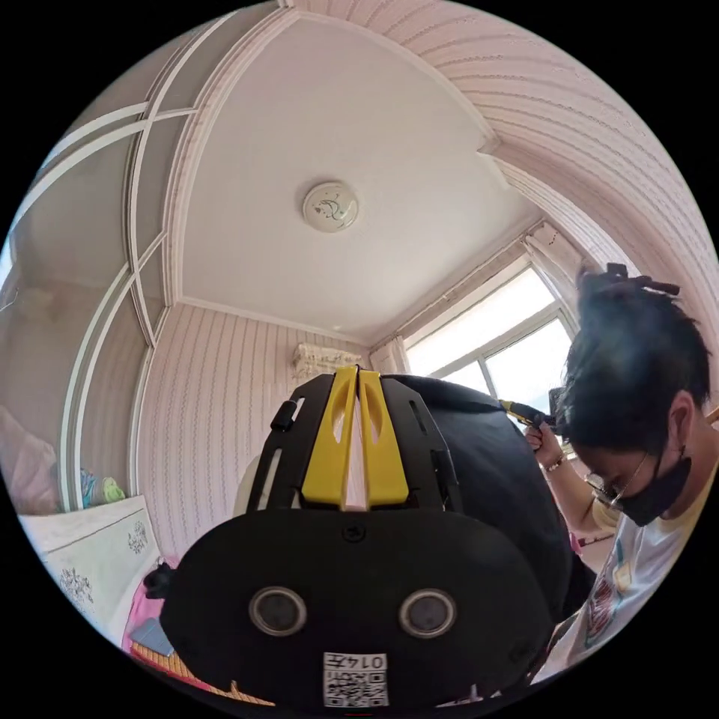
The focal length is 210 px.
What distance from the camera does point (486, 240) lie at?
196.6cm

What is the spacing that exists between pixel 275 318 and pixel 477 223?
2648mm

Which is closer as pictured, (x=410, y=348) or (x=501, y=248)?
(x=501, y=248)

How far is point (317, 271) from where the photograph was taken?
2.077 meters

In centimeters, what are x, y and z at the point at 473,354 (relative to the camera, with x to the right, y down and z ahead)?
(148.8, -15.8, 262.7)

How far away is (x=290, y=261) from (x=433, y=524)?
7.451 feet

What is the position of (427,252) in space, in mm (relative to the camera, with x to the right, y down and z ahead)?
(705, -1262, 2077)

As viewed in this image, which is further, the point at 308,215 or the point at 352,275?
the point at 352,275

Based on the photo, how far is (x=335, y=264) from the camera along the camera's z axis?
204.0 centimetres

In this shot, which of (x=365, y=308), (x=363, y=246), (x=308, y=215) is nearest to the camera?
(x=308, y=215)

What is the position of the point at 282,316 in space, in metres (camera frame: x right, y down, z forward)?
(-1.041, -0.641, 2.563)

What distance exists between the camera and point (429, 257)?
7.034 feet

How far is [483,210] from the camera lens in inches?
62.83

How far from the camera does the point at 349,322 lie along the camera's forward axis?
2939mm

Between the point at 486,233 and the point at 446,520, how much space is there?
2759mm

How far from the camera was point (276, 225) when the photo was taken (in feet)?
4.949

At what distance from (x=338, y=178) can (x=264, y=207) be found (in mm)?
646

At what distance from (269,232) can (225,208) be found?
0.454m

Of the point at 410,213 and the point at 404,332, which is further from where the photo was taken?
the point at 404,332

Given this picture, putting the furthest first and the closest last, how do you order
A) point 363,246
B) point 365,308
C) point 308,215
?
point 365,308 > point 363,246 > point 308,215

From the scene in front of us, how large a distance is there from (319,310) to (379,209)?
1425 millimetres

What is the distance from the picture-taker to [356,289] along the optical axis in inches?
95.40

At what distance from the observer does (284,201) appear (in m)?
1.332
